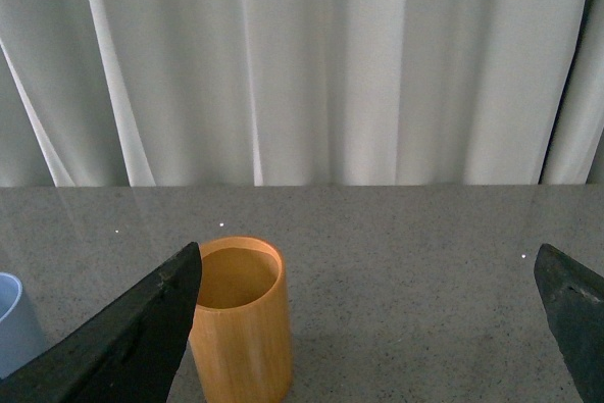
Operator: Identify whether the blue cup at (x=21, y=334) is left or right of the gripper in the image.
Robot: left
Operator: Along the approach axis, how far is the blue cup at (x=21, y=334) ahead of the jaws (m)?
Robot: 0.130 m
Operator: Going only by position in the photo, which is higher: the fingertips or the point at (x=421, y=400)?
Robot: the fingertips
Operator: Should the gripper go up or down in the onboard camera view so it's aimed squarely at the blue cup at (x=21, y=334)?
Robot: down
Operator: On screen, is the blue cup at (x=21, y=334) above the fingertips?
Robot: no
